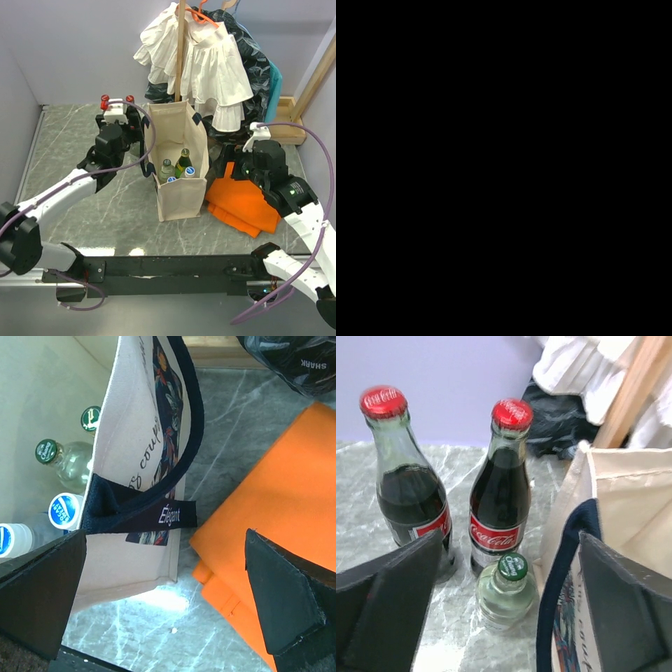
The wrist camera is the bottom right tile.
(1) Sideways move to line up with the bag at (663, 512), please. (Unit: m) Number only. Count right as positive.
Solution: +0.173
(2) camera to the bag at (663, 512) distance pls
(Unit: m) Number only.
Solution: 0.323
